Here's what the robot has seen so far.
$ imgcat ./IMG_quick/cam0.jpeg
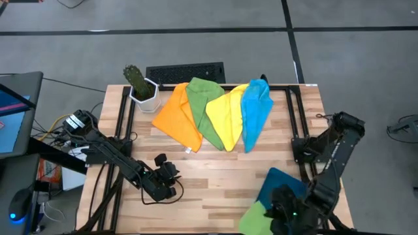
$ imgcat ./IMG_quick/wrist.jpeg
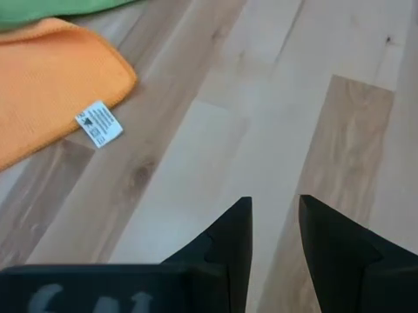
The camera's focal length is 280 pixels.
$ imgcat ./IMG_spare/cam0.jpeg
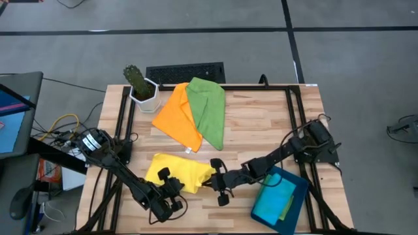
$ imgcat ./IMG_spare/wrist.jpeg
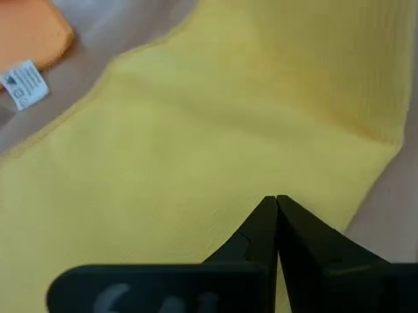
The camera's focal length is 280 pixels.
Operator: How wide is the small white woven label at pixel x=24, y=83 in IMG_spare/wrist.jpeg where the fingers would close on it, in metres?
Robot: Around 0.021 m across.
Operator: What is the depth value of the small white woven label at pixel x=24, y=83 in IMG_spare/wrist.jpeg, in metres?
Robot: Around 0.168 m.
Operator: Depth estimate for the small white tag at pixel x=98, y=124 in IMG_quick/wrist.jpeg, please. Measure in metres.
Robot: Its depth is about 0.189 m.
